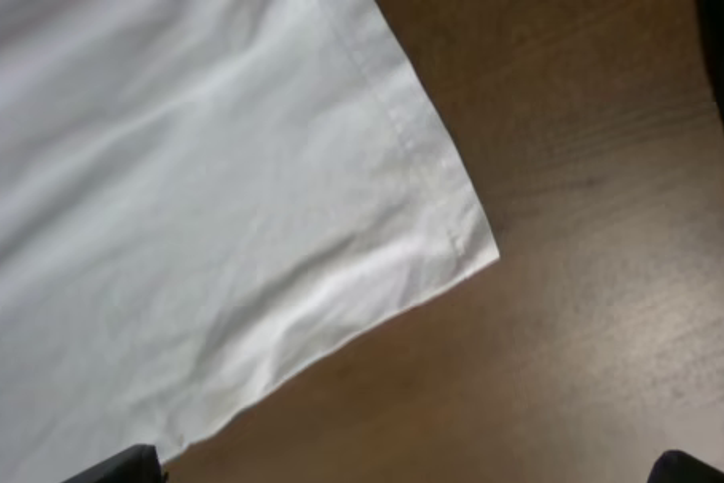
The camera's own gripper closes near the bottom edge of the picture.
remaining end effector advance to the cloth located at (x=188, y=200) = 15.8 centimeters
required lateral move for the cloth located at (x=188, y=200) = left
